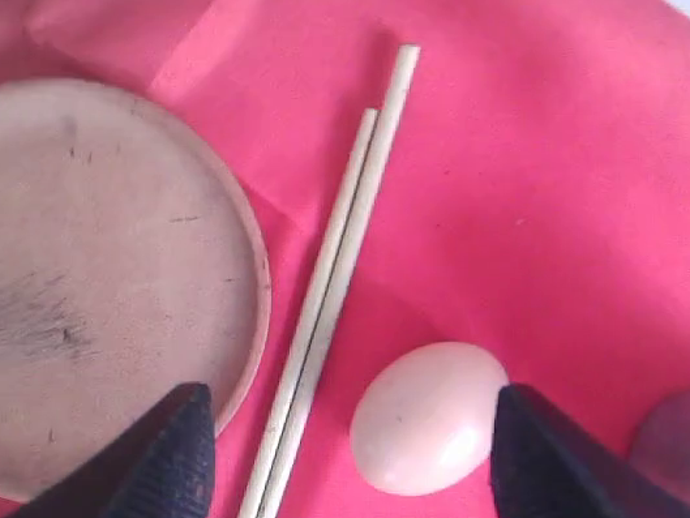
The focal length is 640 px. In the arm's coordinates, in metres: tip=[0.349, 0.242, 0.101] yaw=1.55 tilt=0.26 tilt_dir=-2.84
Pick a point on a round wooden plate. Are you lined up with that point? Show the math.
Round wooden plate: at (102, 273)
Going straight down, the gripper lands at: (374, 311)
Offset right in the picture ~ -0.098 m
Offset up in the picture ~ 0.011 m
Picture right, in the arm's axes = (cos(yaw), sin(yaw)) = (cos(1.55), sin(1.55)) = (0.021, 1.000)
Picture up, in the arm's axes = (-sin(yaw), cos(yaw)) = (-1.000, 0.021)
Move = offset right * picture right + offset up * picture up = -0.098 * (0.021, 1.000) + 0.011 * (-1.000, 0.021) = (-0.013, -0.098) m
Target = tip + move = (0.349, 0.242) + (-0.013, -0.098) = (0.336, 0.144) m
Distance to move = sqrt((-0.013)**2 + (-0.098)**2) = 0.099 m
Lined up (within 0.02 m)? 0.099 >= 0.02, so no
